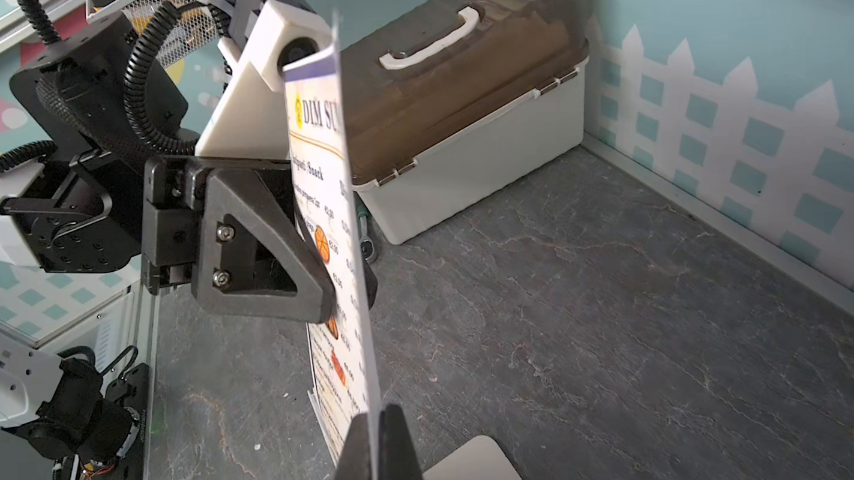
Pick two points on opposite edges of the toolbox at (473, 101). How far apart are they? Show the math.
Real size ≈ 25.4 cm
Endpoints: (420, 6), (517, 178)
Apparent size = sqrt((517 - 420)^2 + (178 - 6)^2) = 197 px
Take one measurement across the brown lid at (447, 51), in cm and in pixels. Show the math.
Real size ≈ 17.0 cm
Endpoints: (421, 5), (484, 116)
Apparent size = sqrt((484 - 421)^2 + (116 - 5)^2) = 128 px
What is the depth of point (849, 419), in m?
0.31
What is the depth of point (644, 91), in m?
0.48
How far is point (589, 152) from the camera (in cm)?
57.5
